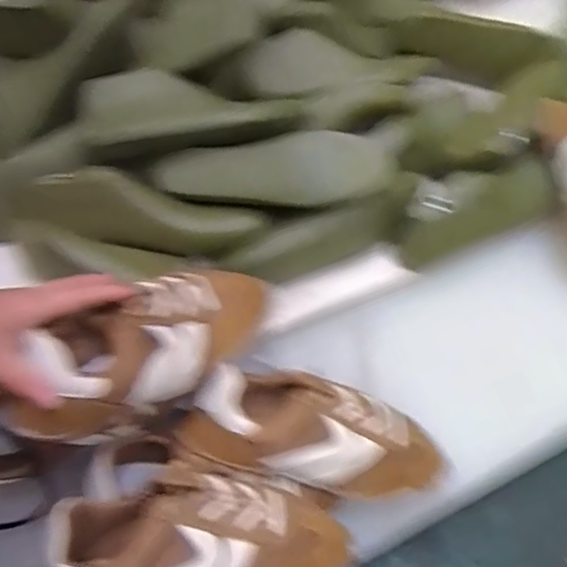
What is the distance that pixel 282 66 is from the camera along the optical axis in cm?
71.2

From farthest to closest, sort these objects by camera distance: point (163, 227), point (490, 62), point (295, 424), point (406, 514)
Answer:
point (490, 62) > point (163, 227) > point (406, 514) > point (295, 424)

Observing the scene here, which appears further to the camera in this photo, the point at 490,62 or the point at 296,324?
the point at 490,62

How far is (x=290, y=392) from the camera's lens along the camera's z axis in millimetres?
503

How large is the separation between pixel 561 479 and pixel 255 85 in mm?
560

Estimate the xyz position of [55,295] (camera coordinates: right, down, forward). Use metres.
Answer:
(-0.160, 0.008, 0.408)

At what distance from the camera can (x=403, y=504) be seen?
0.546m

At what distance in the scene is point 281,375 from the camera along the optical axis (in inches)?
20.69

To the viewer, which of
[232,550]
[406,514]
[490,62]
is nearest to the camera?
[232,550]

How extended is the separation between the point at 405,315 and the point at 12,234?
1.399 feet

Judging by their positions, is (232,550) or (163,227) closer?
(232,550)

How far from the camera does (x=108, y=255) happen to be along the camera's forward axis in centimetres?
60.1

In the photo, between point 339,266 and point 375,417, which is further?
point 339,266

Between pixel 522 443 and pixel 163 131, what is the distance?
1.571 feet

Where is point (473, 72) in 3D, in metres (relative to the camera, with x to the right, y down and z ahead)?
(0.253, -0.280, 0.771)

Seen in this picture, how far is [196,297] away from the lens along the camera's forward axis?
506mm

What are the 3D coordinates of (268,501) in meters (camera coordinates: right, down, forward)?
(-0.012, 0.172, 0.457)

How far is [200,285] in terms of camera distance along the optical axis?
0.510 m

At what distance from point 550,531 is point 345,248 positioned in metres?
0.354

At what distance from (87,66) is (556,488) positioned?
2.255 ft

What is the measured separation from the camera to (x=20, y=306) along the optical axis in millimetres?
398

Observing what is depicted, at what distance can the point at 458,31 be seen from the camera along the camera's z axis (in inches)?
28.79

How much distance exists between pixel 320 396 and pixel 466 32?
0.510 metres
